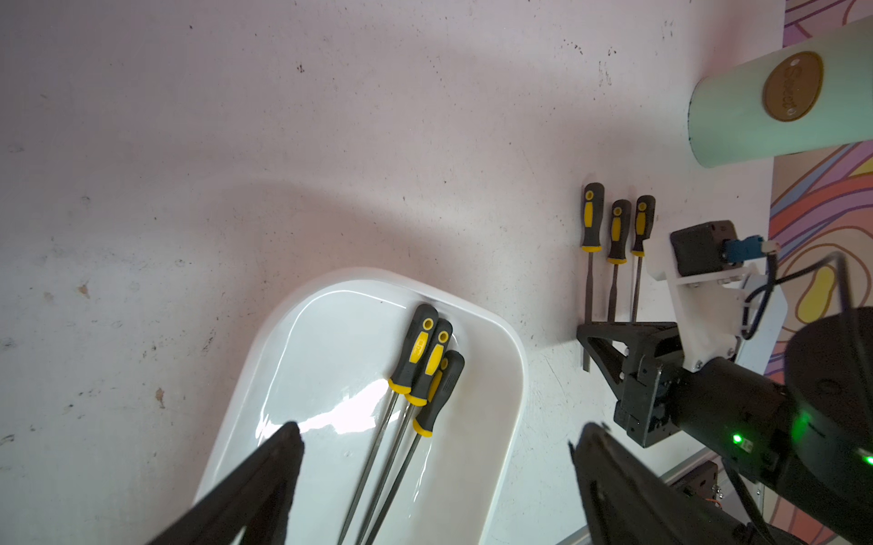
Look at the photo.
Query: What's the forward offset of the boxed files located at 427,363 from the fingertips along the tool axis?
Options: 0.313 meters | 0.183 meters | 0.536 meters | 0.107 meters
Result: 0.107 meters
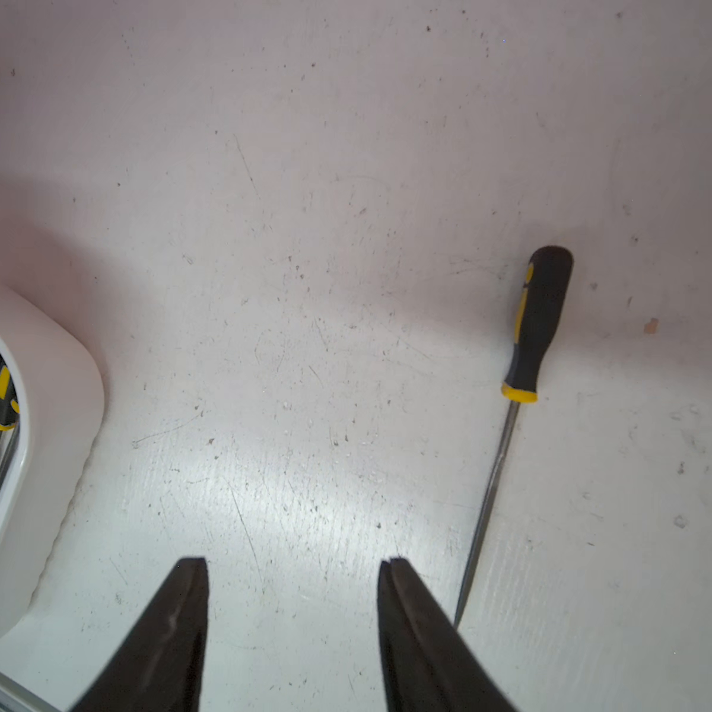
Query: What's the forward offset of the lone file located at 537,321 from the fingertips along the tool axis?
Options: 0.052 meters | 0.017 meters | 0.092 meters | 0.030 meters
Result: 0.092 meters
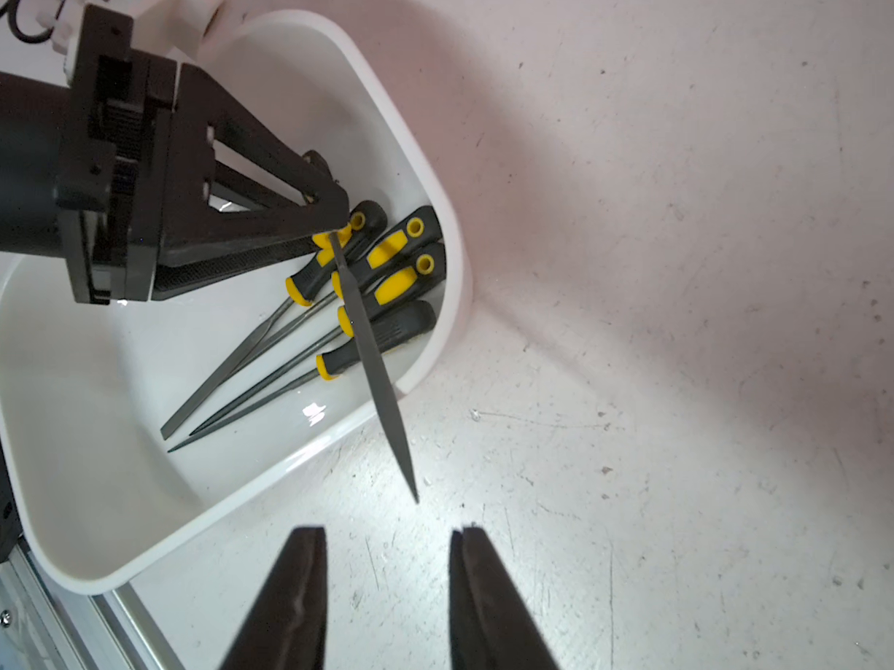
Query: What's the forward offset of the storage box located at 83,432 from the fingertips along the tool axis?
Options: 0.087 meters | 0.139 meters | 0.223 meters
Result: 0.139 meters
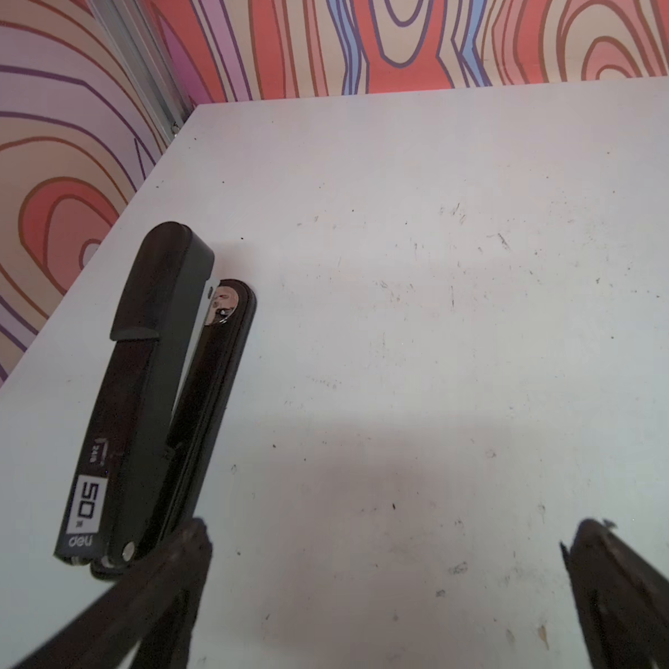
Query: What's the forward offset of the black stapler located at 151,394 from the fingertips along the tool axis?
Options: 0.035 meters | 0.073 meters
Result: 0.073 meters
